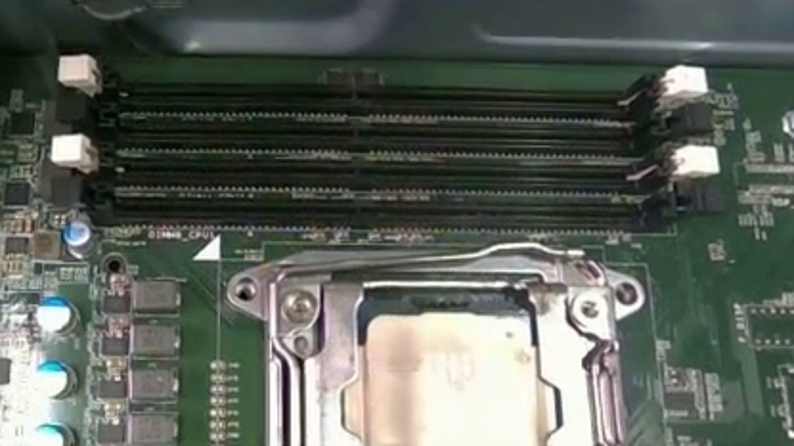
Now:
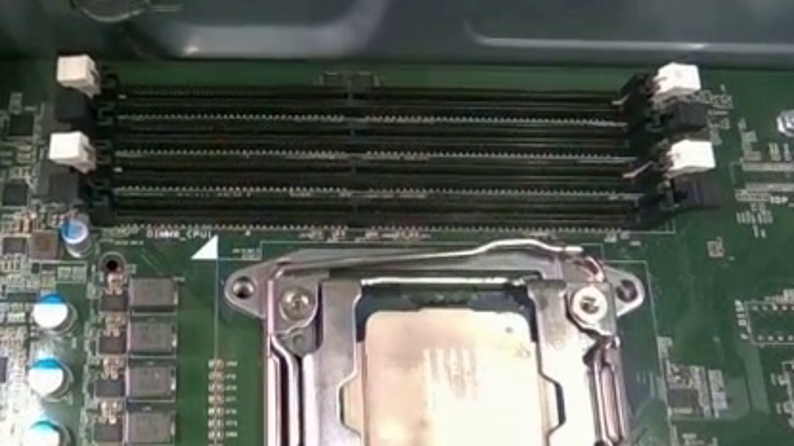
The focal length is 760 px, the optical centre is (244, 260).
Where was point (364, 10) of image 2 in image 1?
[371, 7]
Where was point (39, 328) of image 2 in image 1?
[42, 329]
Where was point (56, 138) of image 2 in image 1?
[58, 141]
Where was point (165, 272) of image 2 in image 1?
[167, 273]
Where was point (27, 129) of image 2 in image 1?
[28, 127]
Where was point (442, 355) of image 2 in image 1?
[443, 358]
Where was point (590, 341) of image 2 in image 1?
[589, 345]
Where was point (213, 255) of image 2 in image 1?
[215, 256]
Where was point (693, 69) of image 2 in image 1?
[700, 72]
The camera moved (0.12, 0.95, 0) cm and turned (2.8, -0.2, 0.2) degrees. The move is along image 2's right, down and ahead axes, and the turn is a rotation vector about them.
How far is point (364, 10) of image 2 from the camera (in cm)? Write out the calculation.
Same point in image 1: (371, 7)
Lens distortion: small
Corrected for the turn = (371, 7) rotated by (-2.8, 0.2, -0.2) degrees = (371, 47)
Parallax in y = 47 - 10 = 37 px
Pixels from centre = 47 - 260 = -213 px
Depth = (focal length · move down - pixels from centre · move ahead) / parallax = (760 · 0.95 - (-213) · 0) / 37 = (722 - 0) / 37 = 722 / 37 = 19.5 cm
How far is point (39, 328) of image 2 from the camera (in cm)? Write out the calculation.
Same point in image 1: (42, 329)
Lens distortion: small
Corrected for the turn = (42, 329) rotated by (-2.8, 0.2, -0.2) degrees = (44, 367)
Parallax in y = 367 - 328 = 39 px
Pixels from centre = 367 - 260 = 107 px
Depth = (focal length · move down - pixels from centre · move ahead) / parallax = (760 · 0.95 - 107 · 0) / 39 = (722 - 0) / 39 = 722 / 39 = 18.5 cm
